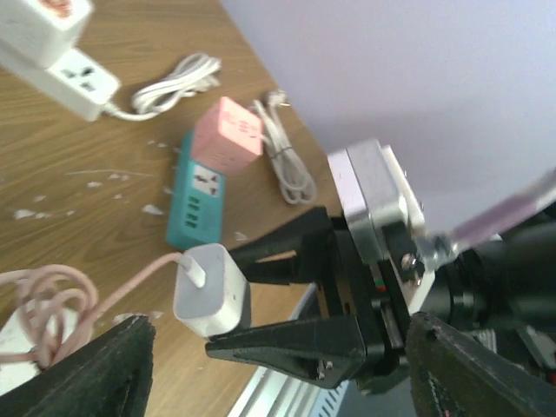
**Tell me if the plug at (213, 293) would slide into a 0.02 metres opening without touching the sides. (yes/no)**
No.

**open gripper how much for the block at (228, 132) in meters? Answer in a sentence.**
I'd put it at 0.082 metres.

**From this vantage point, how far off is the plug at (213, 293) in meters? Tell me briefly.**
Estimated at 0.169 metres.

